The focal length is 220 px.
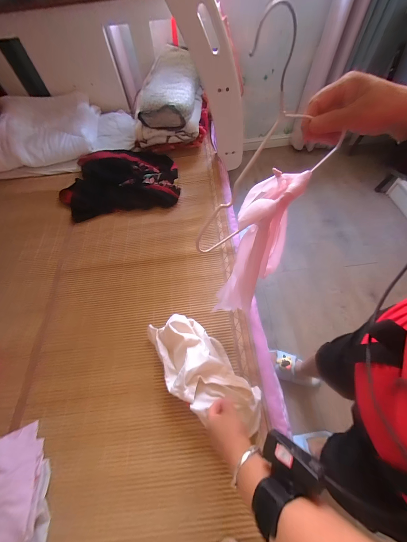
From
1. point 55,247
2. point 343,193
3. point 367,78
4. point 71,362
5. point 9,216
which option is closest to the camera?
point 367,78

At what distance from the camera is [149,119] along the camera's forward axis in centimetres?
95.0

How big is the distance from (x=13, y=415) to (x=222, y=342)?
613 mm

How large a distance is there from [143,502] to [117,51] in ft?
5.95

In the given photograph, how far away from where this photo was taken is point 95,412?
58.1cm

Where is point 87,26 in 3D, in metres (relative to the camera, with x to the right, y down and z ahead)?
(-0.540, -1.140, 1.002)

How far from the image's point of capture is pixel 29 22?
949 millimetres

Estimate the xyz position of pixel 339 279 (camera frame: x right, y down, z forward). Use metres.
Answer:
(0.772, 0.050, 1.225)

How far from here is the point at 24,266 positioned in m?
0.84

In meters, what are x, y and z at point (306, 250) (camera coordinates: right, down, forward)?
(0.636, -0.124, 1.328)

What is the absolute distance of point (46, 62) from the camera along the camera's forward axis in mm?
1087

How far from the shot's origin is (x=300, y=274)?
4.113 feet

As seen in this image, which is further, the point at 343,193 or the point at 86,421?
the point at 343,193

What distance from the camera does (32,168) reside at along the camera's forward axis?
1051 millimetres

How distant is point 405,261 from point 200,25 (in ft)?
4.78

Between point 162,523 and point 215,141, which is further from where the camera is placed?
point 215,141

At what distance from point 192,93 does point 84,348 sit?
1134 millimetres

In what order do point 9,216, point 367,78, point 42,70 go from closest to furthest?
point 367,78 < point 9,216 < point 42,70

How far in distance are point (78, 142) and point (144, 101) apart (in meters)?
0.37

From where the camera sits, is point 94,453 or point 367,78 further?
point 94,453

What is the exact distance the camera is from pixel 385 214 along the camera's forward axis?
53.16 inches

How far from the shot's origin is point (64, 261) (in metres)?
0.84

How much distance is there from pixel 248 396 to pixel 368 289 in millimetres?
1060
